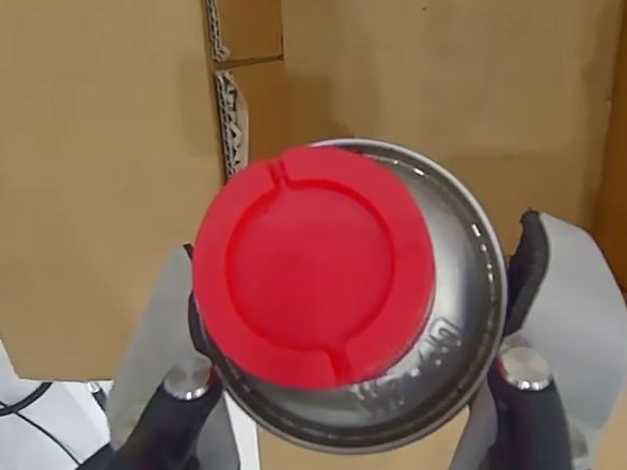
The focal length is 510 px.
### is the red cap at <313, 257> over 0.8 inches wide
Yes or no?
yes

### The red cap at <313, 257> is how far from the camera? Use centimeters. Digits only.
8.1

